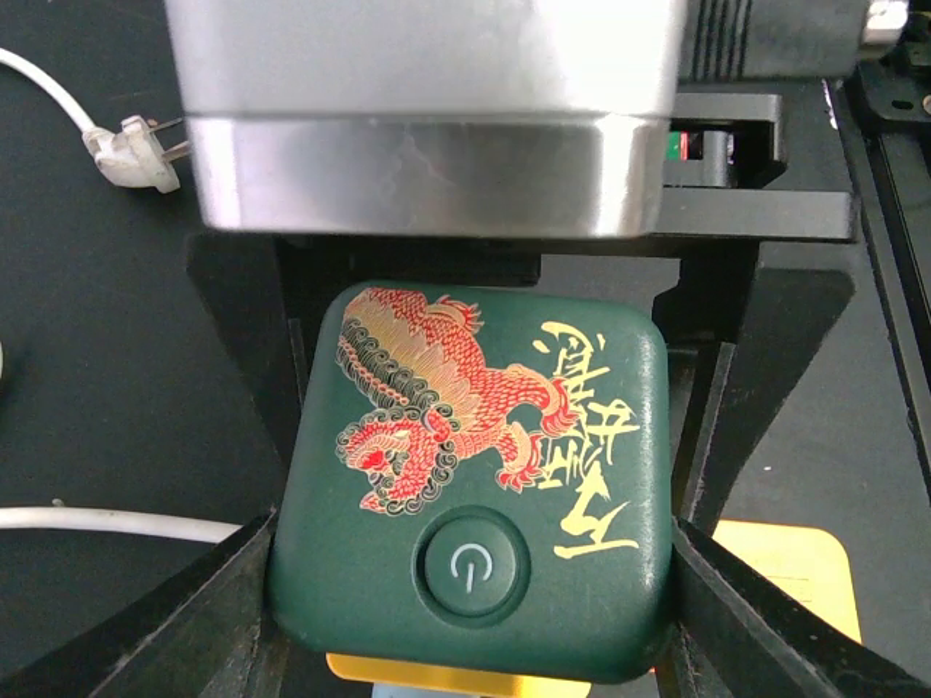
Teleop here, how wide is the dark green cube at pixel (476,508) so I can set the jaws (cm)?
approximately 5.5 cm
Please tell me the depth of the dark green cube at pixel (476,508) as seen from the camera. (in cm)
approximately 8.1 cm
